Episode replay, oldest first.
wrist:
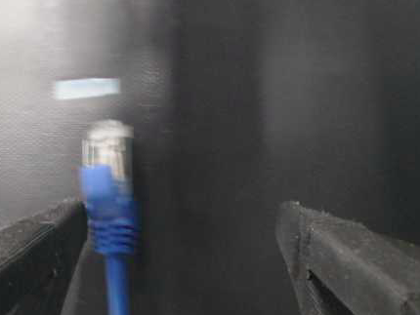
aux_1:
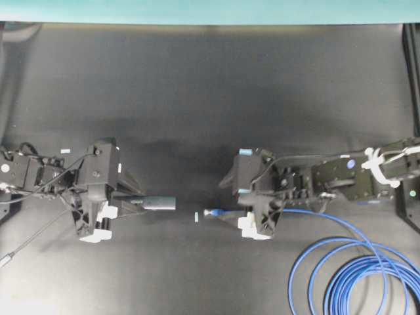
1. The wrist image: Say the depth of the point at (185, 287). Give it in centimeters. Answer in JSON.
{"answer_cm": 15.3}
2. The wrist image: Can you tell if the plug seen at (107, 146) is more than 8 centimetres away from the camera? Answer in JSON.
{"answer": true}
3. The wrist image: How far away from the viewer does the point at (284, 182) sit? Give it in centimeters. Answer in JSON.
{"answer_cm": 15.7}
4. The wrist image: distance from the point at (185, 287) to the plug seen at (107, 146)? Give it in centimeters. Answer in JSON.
{"answer_cm": 3.9}
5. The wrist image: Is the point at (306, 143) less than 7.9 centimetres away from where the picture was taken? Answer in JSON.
{"answer": false}
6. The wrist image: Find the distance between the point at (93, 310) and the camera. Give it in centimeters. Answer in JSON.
{"answer_cm": 15.7}
